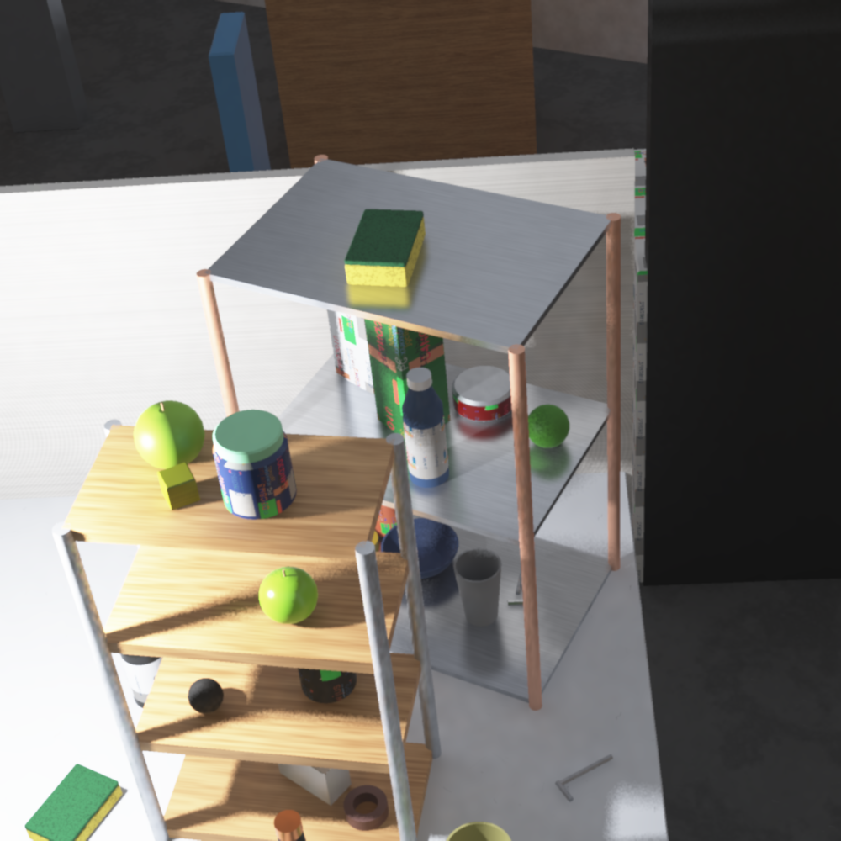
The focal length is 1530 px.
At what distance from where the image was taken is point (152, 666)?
2.05 metres

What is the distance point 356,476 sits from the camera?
1.62 metres

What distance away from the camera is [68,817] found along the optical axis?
6.398 ft

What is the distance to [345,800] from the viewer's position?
192.3 centimetres

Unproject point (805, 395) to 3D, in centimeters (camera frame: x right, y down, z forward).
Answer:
(69.6, -4.5, 276.8)

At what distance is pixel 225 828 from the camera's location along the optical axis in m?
1.93

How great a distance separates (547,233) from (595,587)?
599 millimetres

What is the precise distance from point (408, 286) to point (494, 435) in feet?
1.05

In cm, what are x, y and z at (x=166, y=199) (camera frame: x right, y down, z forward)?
(-34.9, -30.2, 209.6)

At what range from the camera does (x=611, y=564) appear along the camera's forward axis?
2230mm

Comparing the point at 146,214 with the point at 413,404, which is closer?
the point at 413,404

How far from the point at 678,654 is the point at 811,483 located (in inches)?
16.40

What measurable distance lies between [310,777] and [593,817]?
358 mm

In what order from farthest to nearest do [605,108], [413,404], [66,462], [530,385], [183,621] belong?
1. [605,108]
2. [66,462]
3. [530,385]
4. [413,404]
5. [183,621]

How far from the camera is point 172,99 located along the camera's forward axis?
4.88 meters

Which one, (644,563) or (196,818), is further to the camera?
(644,563)

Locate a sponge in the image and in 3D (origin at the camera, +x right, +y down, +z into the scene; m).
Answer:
(74, 806), at (-0.444, 0.495, 1.961)

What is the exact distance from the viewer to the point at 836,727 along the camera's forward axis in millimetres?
2796
